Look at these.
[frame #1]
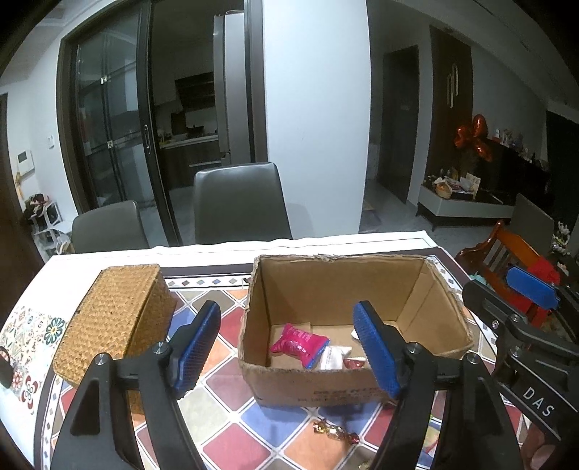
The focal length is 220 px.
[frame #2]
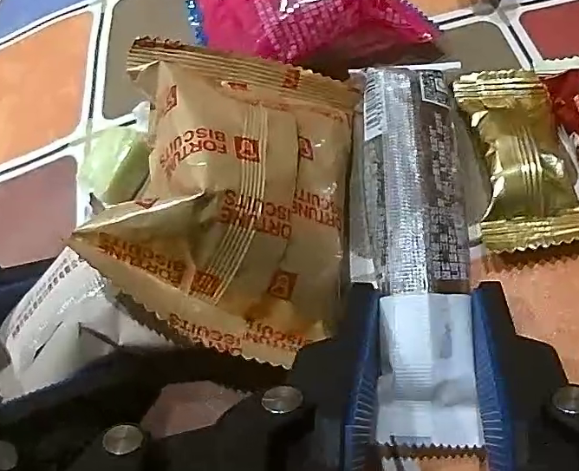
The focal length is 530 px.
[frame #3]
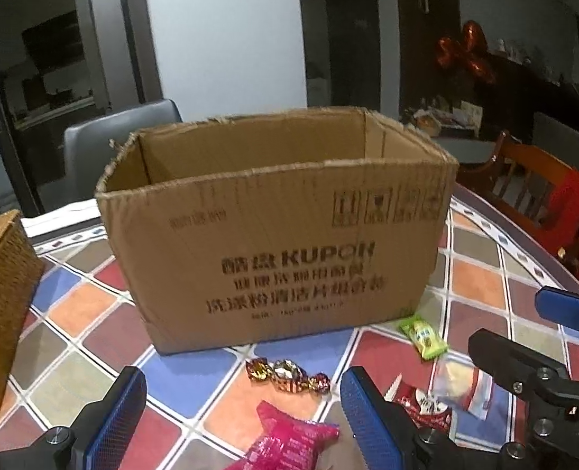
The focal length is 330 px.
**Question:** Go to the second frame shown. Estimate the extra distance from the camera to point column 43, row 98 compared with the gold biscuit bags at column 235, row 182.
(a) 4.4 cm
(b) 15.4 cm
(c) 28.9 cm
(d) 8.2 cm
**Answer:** d

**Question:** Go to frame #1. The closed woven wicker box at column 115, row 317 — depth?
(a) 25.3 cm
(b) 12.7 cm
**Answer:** a

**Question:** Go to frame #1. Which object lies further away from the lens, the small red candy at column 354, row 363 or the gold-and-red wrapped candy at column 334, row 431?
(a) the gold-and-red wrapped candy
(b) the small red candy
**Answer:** b

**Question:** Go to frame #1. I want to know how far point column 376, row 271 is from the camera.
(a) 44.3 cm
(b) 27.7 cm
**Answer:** b

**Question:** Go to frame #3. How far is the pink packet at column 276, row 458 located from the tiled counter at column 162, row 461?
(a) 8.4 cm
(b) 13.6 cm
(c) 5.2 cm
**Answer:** a

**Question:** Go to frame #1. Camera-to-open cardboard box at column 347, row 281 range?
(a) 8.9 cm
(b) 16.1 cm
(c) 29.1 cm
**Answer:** c

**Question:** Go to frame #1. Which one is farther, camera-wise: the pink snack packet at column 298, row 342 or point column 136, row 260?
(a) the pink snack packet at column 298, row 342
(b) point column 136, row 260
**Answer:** b

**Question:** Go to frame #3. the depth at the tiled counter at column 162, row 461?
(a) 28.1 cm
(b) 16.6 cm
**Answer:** b

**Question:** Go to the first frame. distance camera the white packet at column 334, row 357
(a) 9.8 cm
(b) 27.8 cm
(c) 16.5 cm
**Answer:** b

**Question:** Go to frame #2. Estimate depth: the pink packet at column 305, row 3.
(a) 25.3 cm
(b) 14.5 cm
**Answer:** b

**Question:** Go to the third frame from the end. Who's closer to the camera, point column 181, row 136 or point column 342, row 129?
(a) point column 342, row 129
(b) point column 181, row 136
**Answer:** a

